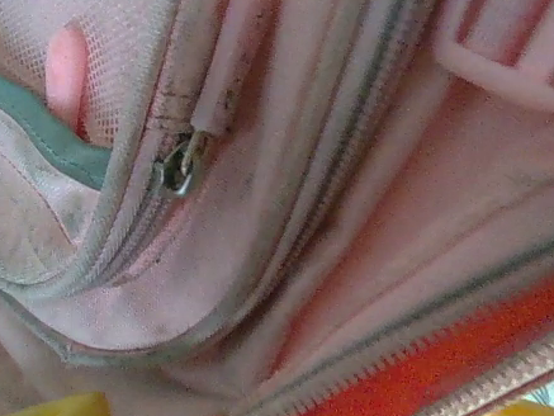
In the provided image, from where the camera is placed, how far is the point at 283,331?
10.6 centimetres

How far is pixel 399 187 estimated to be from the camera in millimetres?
91

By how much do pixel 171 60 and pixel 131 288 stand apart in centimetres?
6.4

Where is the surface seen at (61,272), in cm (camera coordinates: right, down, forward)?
(-5.9, 1.8, 13.4)

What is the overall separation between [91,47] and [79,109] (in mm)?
16

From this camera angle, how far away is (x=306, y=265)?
0.102 metres

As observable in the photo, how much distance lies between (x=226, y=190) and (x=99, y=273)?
0.155 ft

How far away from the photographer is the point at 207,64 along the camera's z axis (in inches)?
3.88

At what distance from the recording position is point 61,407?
8.1 cm

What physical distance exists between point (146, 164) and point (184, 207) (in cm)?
1.4

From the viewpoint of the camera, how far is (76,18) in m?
0.121

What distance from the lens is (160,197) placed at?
11.1cm

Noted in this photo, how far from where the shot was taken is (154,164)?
106 millimetres

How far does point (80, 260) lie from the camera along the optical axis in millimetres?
128

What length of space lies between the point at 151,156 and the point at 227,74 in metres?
0.024

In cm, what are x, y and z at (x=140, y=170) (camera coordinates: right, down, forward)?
(-3.0, -0.8, 10.7)

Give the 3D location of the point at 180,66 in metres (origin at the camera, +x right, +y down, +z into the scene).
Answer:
(-0.019, -0.028, 0.098)
